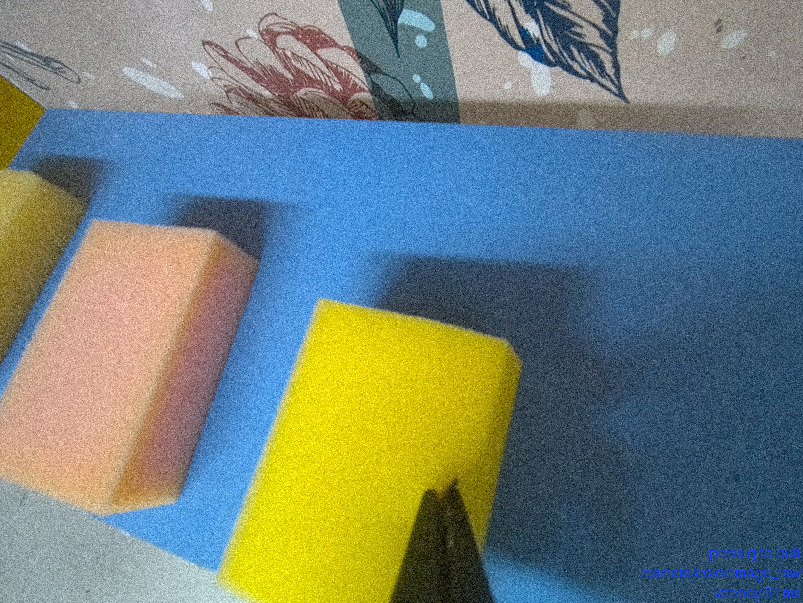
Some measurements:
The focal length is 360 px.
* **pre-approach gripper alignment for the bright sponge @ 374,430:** Left by 0.018 m, up by 0.008 m
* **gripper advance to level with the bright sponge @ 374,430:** 0.017 m
